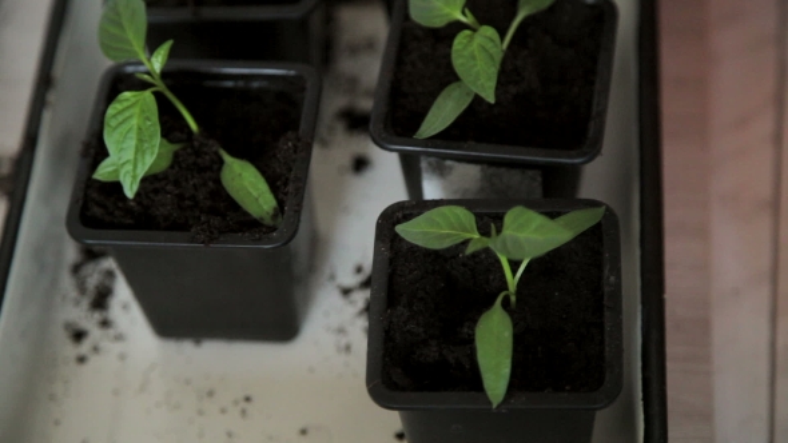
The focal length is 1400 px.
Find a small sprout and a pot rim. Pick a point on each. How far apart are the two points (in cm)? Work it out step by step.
Small sprout: pixel (506, 246), depth ≈ 36.6 cm
Pot rim: pixel (513, 396), depth ≈ 37.6 cm
Gap across the image ≈ 4.1 cm
Depth gap = 37.6 - 36.6 = 1.0 cm
Total distance = √(gap across the image² + depth gap²) = √(4.1² + 1.0²) = 4.2 cm
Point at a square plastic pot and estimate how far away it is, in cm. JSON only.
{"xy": [230, 262], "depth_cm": 42.9}
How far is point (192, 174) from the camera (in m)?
0.434
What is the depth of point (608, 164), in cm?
49.2
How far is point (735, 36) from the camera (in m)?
0.501
